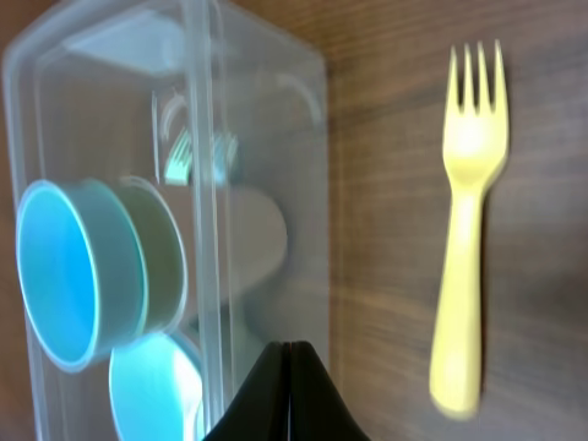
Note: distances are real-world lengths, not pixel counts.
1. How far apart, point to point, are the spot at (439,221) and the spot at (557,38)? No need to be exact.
The distance from the spot at (439,221) to the spot at (557,38) is 0.08m.
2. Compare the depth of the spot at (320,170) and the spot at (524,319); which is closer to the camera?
In the depth comparison of the spot at (320,170) and the spot at (524,319), the closer one is the spot at (524,319).
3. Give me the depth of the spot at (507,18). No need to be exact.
The distance between the camera and the spot at (507,18) comes out to 0.16m.
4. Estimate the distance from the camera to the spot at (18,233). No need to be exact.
In camera coordinates, the spot at (18,233) has a depth of 0.17m.
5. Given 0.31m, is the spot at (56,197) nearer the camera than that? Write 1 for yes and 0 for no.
1
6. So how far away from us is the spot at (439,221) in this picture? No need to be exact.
The distance between the camera and the spot at (439,221) comes out to 0.19m.
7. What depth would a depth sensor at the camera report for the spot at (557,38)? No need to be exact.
The distance from the camera to the spot at (557,38) is 0.15m.
